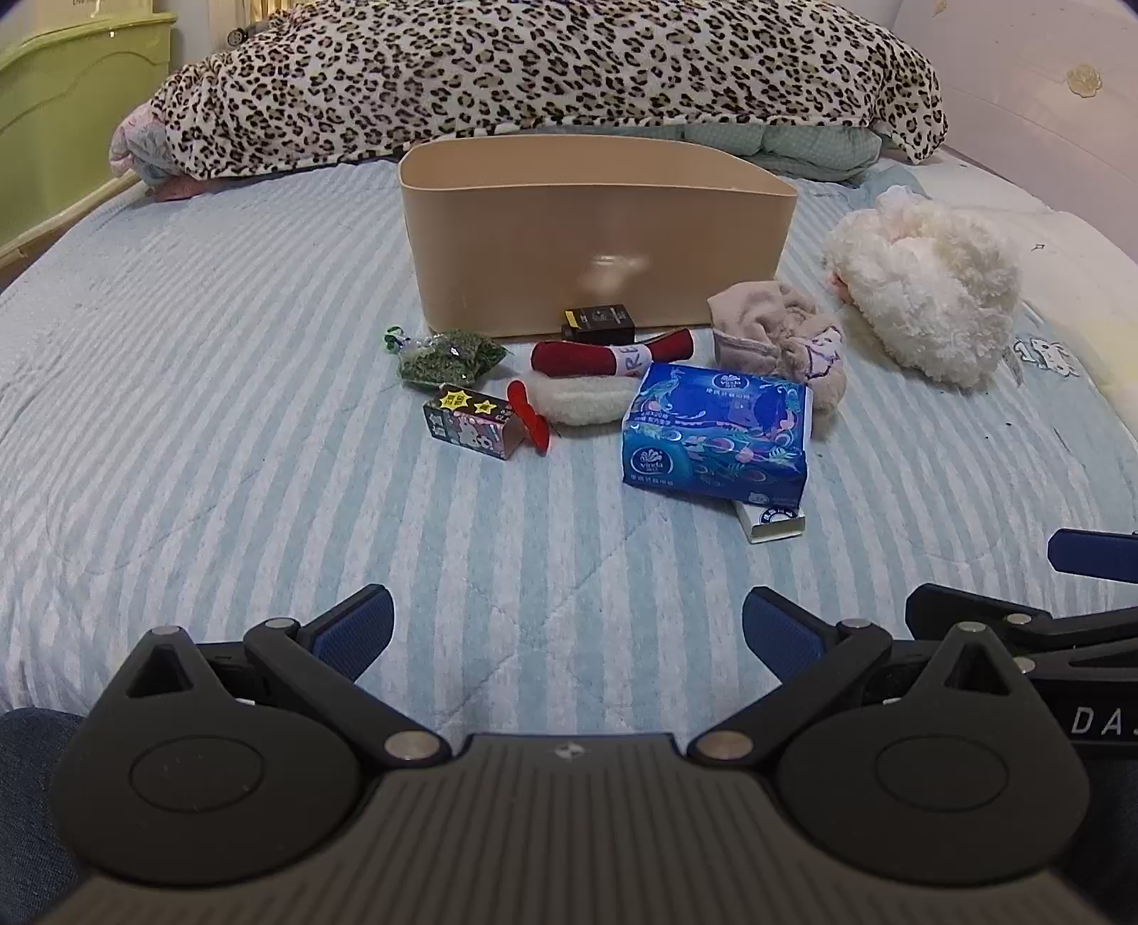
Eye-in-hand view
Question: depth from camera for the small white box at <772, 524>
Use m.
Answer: 0.250 meters or so.

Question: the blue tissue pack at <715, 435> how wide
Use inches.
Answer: It measures about 3.6 inches.

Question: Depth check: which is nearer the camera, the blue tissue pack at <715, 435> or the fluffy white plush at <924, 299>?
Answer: The blue tissue pack is in front.

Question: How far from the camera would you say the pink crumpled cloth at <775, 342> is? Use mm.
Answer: The pink crumpled cloth at <775, 342> sits about 291 millimeters away.

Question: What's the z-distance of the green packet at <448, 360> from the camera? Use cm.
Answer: Somewhere near 31.4 centimeters.

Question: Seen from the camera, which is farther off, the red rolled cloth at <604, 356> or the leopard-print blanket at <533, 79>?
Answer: It's the leopard-print blanket.

